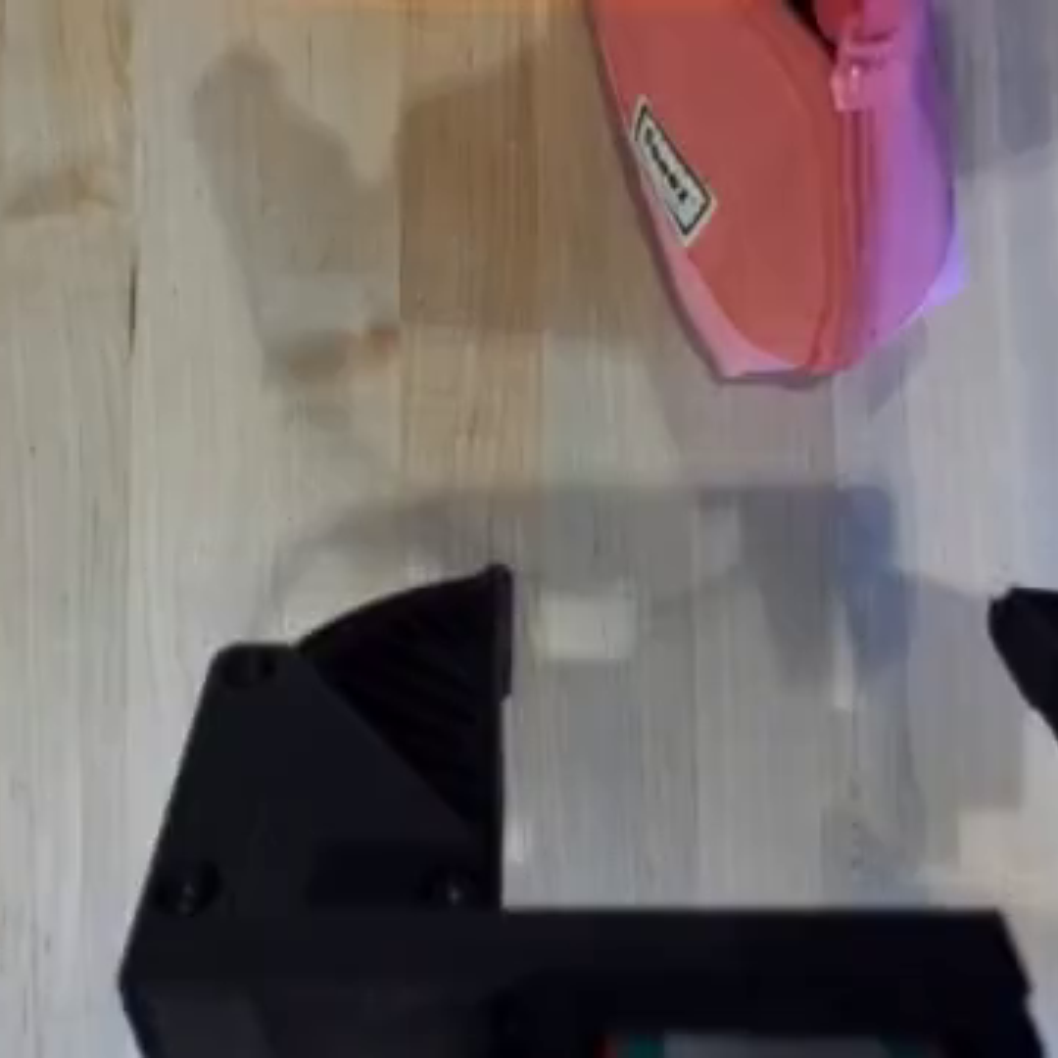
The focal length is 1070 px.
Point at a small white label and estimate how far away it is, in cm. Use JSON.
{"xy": [683, 192], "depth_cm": 29.0}
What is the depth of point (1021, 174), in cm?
33.5
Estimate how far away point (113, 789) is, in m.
0.347
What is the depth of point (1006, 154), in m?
0.335
